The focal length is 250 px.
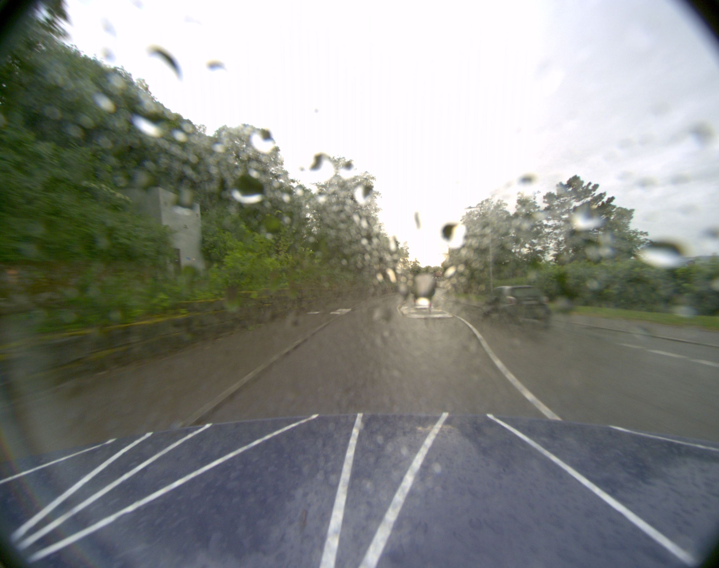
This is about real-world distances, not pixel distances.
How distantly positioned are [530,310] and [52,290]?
14.9 m

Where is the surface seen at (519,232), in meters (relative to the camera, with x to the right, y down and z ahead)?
(25.01, -8.48, 39.77)

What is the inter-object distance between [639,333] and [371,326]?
28.0 ft

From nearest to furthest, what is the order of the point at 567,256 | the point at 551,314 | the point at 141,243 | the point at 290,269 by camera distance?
the point at 551,314 → the point at 141,243 → the point at 290,269 → the point at 567,256

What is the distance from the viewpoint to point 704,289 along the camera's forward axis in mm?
10705

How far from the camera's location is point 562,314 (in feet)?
27.0

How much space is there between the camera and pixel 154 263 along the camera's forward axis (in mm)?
12110

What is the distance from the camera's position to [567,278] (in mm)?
18607

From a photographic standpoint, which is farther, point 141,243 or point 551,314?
point 141,243

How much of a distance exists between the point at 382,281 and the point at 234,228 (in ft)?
110

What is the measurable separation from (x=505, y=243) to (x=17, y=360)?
44359 millimetres

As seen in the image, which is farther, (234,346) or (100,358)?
(234,346)

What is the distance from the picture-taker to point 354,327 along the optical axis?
10.2 meters

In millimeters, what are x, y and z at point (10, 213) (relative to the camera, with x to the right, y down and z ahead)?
(-11349, -2366, 8187)

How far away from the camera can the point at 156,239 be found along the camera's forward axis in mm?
12223

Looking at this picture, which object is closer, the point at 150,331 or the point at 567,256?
the point at 150,331

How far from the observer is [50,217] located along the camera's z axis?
9.31 m

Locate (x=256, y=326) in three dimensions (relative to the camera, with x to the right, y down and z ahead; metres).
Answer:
(-4.14, 1.56, 9.99)

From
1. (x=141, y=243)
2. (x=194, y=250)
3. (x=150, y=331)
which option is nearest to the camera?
(x=150, y=331)

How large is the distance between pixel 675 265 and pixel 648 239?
1945 inches

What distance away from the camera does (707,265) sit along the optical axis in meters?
11.6

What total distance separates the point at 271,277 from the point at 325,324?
15.5 ft

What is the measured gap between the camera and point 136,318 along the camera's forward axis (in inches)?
217
